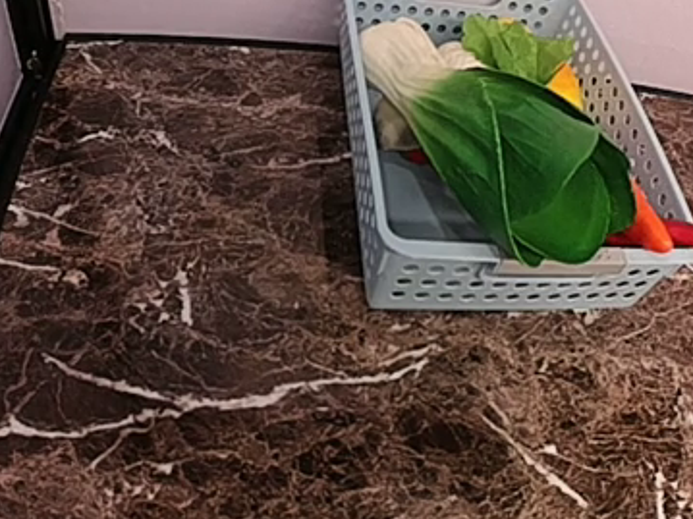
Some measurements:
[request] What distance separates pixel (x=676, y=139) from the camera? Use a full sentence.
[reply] The depth at pixel (x=676, y=139) is 56.0 cm.
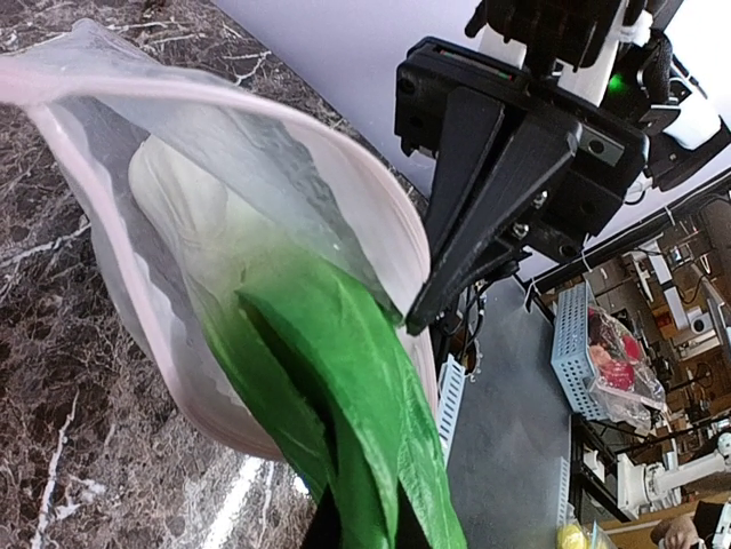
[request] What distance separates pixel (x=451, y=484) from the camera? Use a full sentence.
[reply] The depth at pixel (x=451, y=484) is 42.0 cm.
